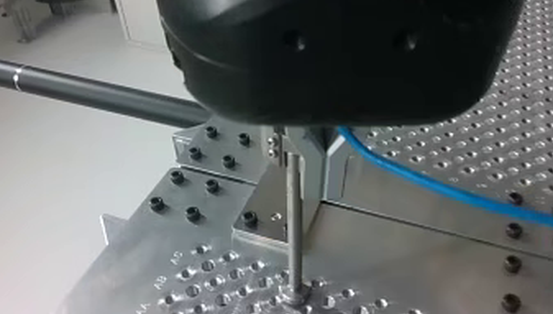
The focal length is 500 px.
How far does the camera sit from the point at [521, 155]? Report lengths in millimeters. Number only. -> 396
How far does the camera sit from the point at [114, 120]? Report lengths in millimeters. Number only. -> 1616
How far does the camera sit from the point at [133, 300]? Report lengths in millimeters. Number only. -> 306
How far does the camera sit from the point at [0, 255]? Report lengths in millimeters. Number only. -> 1236
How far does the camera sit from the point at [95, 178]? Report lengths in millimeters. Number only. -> 1425
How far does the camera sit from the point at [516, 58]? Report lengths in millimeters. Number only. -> 510
